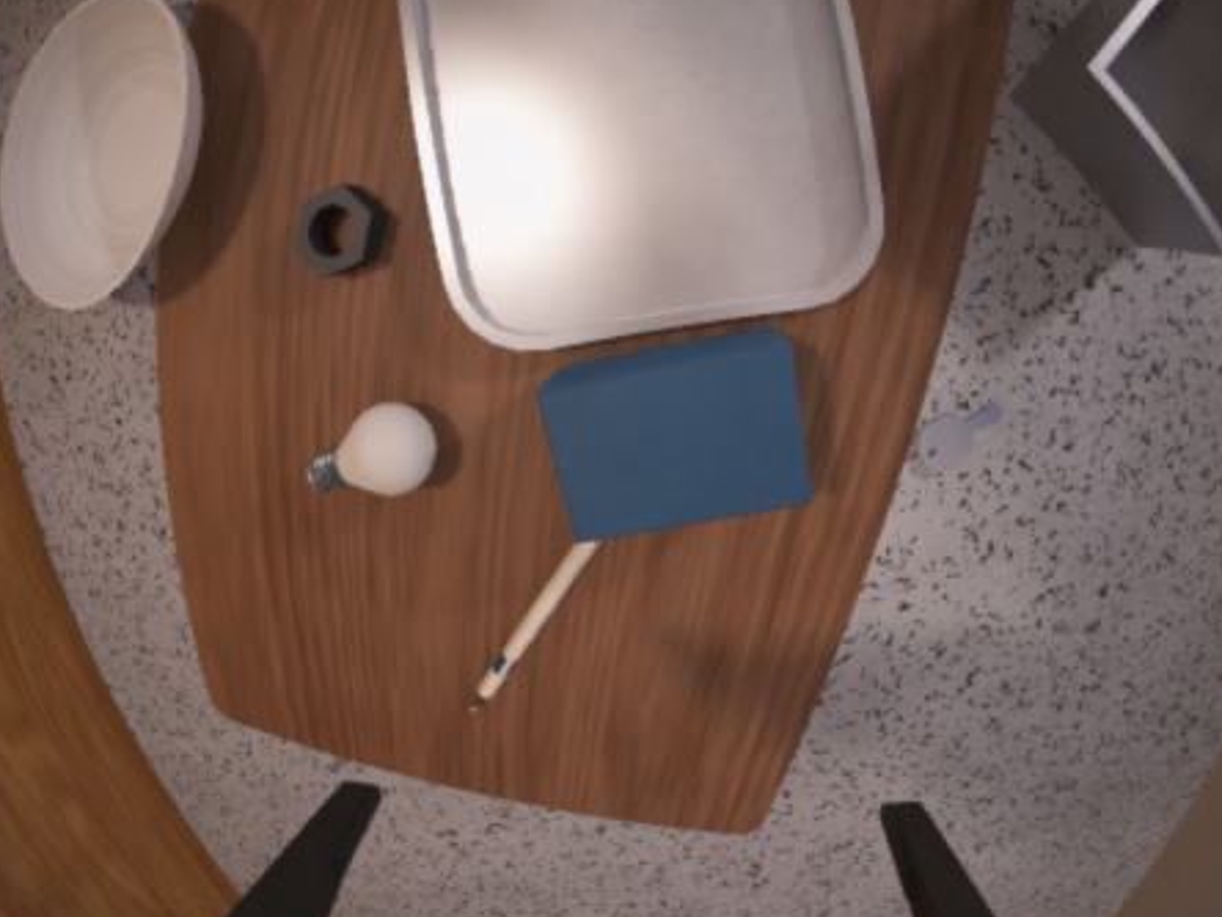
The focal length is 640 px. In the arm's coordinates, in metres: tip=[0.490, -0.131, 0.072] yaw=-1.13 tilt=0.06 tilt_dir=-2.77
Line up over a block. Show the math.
Block: pixel (678, 433)
Where the gripper would land: (653, 516)
Error right in the image ≈ 0.010 m
Error up in the image ≈ 0.049 m
Image right, in the arm's axes = (cos(yaw), sin(yaw)) = (cos(-1.13), sin(-1.13)) = (0.427, -0.904)
Image up, in the arm's axes = (-sin(yaw), cos(yaw)) = (0.904, 0.427)
Move = error right × image right + error up × image up = 0.010 × (0.427, -0.904) + 0.049 × (0.904, 0.427) = (0.049, 0.012) m
New position = tip + move = (0.490, -0.131) + (0.049, 0.012) = (0.539, -0.119) m
Length of the move = √(0.049² + 0.012²) = 0.050 m
Lined up to begin with (within 0.02 m)? 0.050 ≥ 0.02, so no
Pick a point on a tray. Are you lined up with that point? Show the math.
Tray: pixel (639, 100)
Where the gripper would land: (653, 516)
Error right in the image ≈ -0.006 m
Error up in the image ≈ 0.162 m
Image right, in the arm's axes = (cos(yaw), sin(yaw)) = (cos(-1.13), sin(-1.13)) = (0.427, -0.904)
Image up, in the arm's axes = (-sin(yaw), cos(yaw)) = (0.904, 0.427)
Move = error right × image right + error up × image up = -0.006 × (0.427, -0.904) + 0.162 × (0.904, 0.427) = (0.144, 0.075) m
New position = tip + move = (0.490, -0.131) + (0.144, 0.075) = (0.634, -0.056) m
Length of the move = √(0.144² + 0.075²) = 0.162 m
Lined up (within 0.02 m)? 0.162 ≥ 0.02, so no
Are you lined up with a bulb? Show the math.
Bulb: pixel (378, 452)
Where the gripper would land: (653, 516)
Error right in the image ≈ -0.100 m
Error up in the image ≈ 0.039 m
Image right, in the arm's axes = (cos(yaw), sin(yaw)) = (cos(-1.13), sin(-1.13)) = (0.427, -0.904)
Image up, in the arm's axes = (-sin(yaw), cos(yaw)) = (0.904, 0.427)
Move = error right × image right + error up × image up = -0.100 × (0.427, -0.904) + 0.039 × (0.904, 0.427) = (-0.007, 0.107) m
New position = tip + move = (0.490, -0.131) + (-0.007, 0.107) = (0.483, -0.024) m
Length of the move = √((-0.007)² + 0.107²) = 0.107 m
Lined up (within 0.02 m)? 0.107 ≥ 0.02, so no
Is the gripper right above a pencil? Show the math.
Pencil: pixel (535, 618)
Where the gripper would land: (653, 516)
Error right in the image ≈ -0.053 m
Error up in the image ≈ -0.047 m
Image right, in the arm's axes = (cos(yaw), sin(yaw)) = (cos(-1.13), sin(-1.13)) = (0.427, -0.904)
Image up, in the arm's axes = (-sin(yaw), cos(yaw)) = (0.904, 0.427)
Move = error right × image right + error up × image up = -0.053 × (0.427, -0.904) + (-0.047) × (0.904, 0.427) = (-0.065, 0.028) m
New position = tip + move = (0.490, -0.131) + (-0.065, 0.028) = (0.425, -0.103) m
Length of the move = √((-0.065)² + 0.028²) = 0.071 m
Lined up (within 0.02 m)? 0.071 ≥ 0.02, so no
